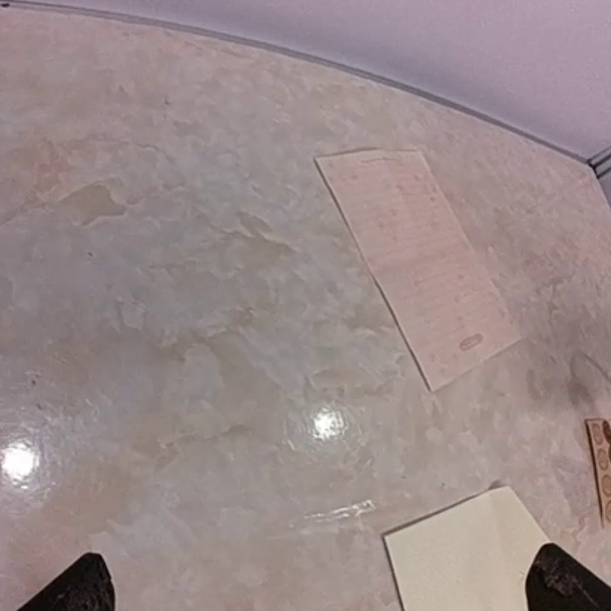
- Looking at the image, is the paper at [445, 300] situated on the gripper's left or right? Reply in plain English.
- Horizontally, the paper at [445, 300] is offset from the gripper to the right.
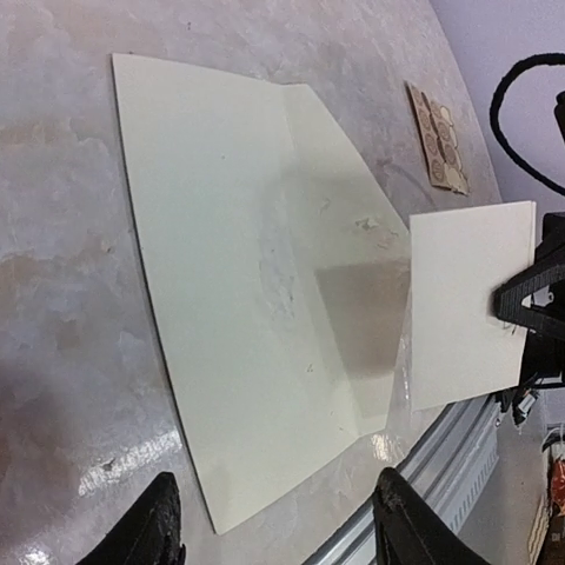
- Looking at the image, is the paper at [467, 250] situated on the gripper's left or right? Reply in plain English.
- Horizontally, the paper at [467, 250] is offset from the gripper to the right.
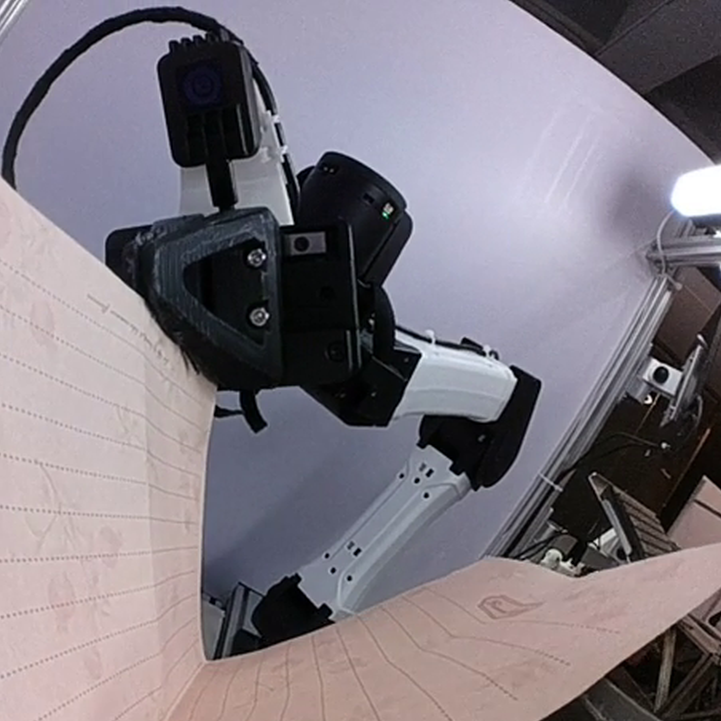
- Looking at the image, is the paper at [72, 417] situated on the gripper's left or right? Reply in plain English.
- Horizontally, the paper at [72, 417] is offset from the gripper to the left.
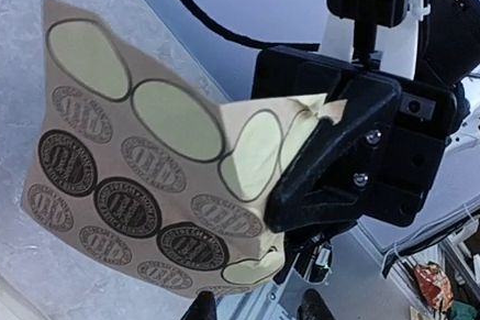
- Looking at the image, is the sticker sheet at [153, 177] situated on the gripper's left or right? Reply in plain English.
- Horizontally, the sticker sheet at [153, 177] is offset from the gripper to the left.
